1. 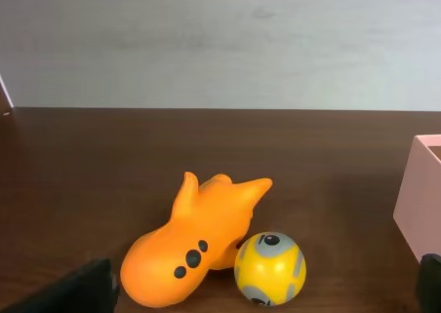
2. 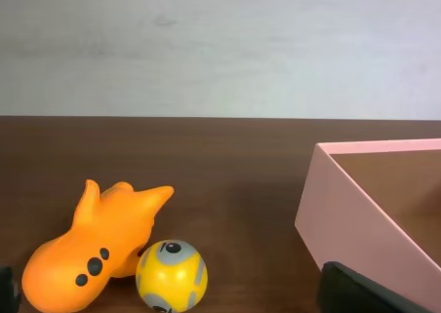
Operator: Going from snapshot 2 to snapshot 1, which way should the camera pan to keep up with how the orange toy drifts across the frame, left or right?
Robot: Right.
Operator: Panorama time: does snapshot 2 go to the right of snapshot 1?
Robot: Yes.
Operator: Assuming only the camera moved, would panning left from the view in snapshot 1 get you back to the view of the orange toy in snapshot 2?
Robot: No.
